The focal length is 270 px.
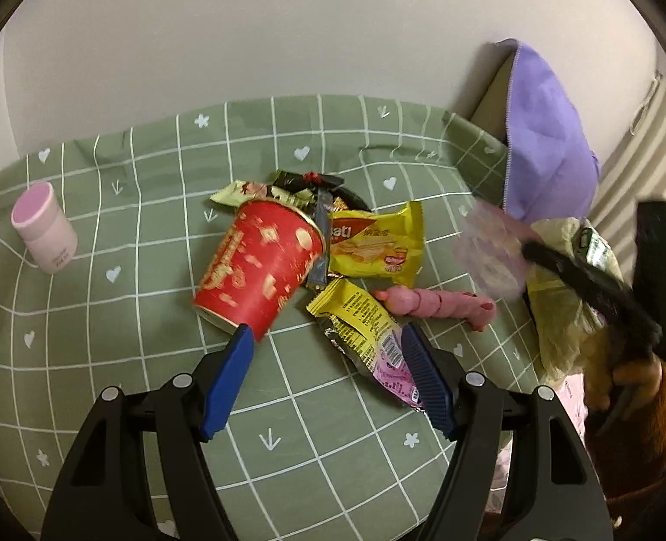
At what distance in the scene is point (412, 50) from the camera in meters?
0.219

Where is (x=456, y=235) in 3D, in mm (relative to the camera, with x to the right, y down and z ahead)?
(148, -41, 293)

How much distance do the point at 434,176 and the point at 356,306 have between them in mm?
209

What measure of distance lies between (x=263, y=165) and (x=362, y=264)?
0.138 metres

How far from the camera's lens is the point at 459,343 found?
0.244 m

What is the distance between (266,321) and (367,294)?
95 mm

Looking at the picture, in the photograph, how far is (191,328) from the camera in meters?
0.170

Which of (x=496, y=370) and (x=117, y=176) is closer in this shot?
(x=117, y=176)

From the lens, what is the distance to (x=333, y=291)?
0.702ft

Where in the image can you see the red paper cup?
[260,273]

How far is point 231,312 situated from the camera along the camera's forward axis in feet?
0.470

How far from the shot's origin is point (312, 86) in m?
0.232

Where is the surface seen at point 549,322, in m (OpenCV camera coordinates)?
(0.270, 0.066, 0.243)

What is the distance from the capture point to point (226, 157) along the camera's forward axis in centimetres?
22.8

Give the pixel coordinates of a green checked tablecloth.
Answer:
[69, 403]

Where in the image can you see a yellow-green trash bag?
(563, 297)

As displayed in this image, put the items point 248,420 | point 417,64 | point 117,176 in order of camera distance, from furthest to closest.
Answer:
1. point 417,64
2. point 117,176
3. point 248,420

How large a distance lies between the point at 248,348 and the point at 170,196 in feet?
0.643

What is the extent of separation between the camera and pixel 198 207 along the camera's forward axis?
8.80 inches

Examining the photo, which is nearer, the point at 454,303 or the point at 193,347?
the point at 193,347
